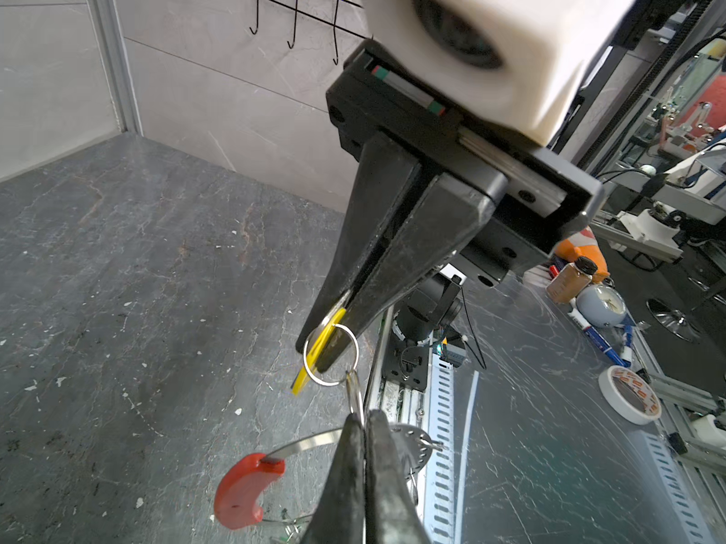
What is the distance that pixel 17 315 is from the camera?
1.310 ft

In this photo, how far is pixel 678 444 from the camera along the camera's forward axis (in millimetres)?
500

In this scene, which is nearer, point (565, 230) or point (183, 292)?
point (565, 230)

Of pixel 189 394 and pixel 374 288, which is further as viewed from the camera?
pixel 189 394

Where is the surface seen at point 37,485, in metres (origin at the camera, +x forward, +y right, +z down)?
(0.305, -0.311, 0.190)

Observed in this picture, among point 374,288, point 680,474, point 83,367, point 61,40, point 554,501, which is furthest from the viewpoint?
point 61,40

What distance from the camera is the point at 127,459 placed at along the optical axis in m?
0.334

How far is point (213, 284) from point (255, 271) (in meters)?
0.072

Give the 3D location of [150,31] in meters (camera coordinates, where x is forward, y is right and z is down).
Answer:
(0.634, -0.453, -0.481)

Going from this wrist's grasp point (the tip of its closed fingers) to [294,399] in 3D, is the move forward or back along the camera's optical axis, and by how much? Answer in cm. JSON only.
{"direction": "forward", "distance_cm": 32.2}

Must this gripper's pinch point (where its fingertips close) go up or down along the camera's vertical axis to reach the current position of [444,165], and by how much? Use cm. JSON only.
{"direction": "up", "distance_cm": 7.9}

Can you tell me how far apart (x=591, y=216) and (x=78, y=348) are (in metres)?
0.533

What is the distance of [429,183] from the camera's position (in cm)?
10.4

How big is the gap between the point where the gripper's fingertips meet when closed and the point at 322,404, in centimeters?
35.2

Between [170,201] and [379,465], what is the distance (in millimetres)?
682

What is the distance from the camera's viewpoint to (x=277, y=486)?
0.351 metres

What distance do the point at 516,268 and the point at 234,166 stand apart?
32.20 inches

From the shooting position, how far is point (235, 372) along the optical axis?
1.381 ft

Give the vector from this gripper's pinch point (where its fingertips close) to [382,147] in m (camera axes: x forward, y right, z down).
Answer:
(0.003, 0.006, -0.085)

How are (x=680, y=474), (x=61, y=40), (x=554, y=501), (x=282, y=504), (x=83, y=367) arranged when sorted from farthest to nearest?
(x=61, y=40) > (x=680, y=474) > (x=554, y=501) > (x=83, y=367) > (x=282, y=504)

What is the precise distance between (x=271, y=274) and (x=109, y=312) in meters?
0.228

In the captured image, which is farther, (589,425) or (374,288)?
(589,425)

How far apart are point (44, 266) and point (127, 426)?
0.926 ft

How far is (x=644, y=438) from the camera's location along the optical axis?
0.512 metres

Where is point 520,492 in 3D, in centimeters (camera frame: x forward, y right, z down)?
(40.8, 20.5, 26.8)

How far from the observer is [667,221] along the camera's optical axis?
964 millimetres

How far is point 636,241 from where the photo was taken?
98.7cm
